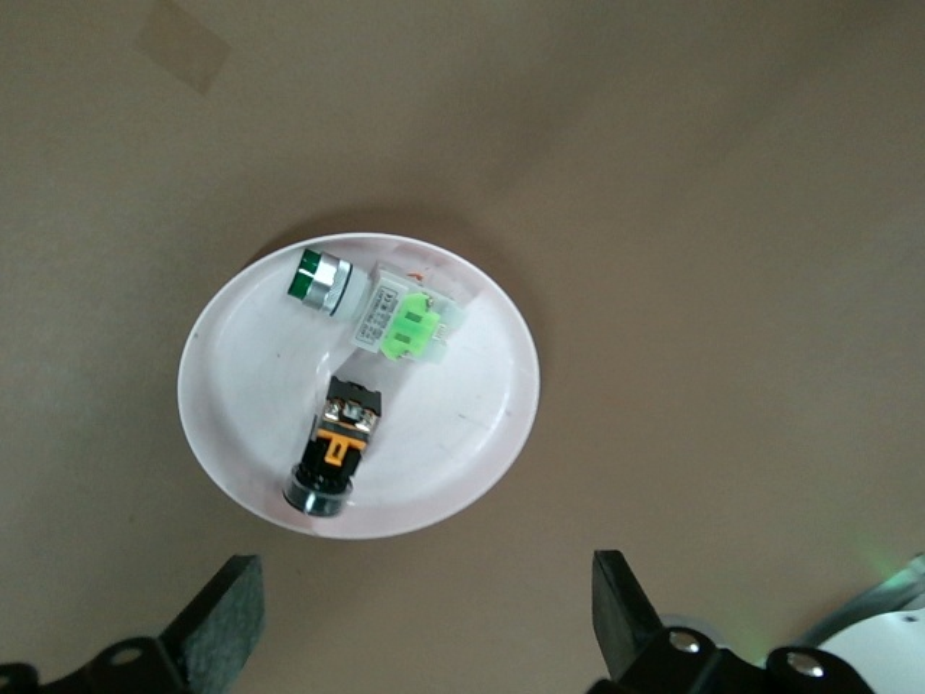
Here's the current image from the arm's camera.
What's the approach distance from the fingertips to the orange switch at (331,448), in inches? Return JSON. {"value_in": 5}
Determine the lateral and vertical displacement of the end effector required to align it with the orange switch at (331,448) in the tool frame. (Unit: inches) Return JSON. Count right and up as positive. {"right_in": -2, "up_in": 0}
